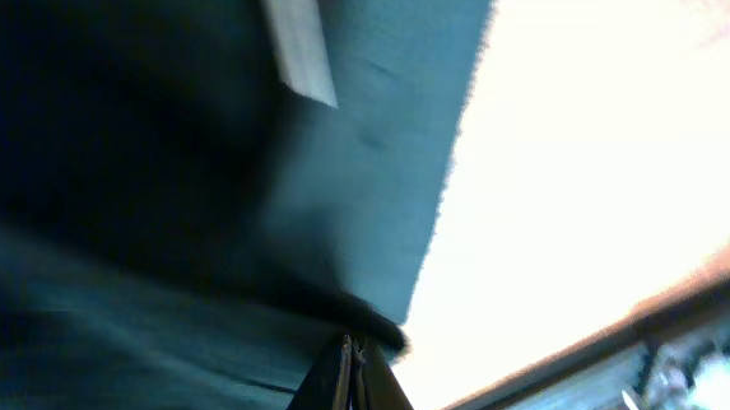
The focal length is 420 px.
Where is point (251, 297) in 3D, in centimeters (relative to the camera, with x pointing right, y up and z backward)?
(-4.2, -3.5, -15.3)

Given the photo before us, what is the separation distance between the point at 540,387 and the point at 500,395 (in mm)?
29

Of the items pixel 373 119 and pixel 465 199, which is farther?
pixel 465 199

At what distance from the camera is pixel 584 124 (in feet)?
0.607

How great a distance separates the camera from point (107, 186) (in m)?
0.123

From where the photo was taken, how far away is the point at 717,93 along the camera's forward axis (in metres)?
0.203

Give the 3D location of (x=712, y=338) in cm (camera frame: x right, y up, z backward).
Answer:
(24.7, -9.5, -29.6)

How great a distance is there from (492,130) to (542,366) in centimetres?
19.2

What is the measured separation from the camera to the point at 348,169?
5.52 inches

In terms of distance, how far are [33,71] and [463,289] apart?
19.2 cm

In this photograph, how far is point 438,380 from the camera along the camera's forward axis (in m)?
0.250

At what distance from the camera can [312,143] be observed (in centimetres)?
13.0

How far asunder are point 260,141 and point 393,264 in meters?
0.079

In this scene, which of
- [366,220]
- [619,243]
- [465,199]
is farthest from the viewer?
[619,243]

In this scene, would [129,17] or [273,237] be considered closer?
[129,17]

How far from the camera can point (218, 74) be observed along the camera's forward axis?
0.117 meters

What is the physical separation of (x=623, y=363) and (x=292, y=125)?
0.297m

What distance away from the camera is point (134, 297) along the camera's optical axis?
0.456 feet

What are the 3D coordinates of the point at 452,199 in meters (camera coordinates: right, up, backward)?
(0.038, 0.002, -0.182)

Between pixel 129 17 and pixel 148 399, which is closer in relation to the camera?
pixel 129 17

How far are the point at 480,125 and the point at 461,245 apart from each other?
0.195 feet

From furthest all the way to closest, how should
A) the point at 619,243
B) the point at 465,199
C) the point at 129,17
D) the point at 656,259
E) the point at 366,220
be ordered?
the point at 656,259 > the point at 619,243 > the point at 465,199 > the point at 366,220 > the point at 129,17

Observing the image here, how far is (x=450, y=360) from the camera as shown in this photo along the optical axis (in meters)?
0.244
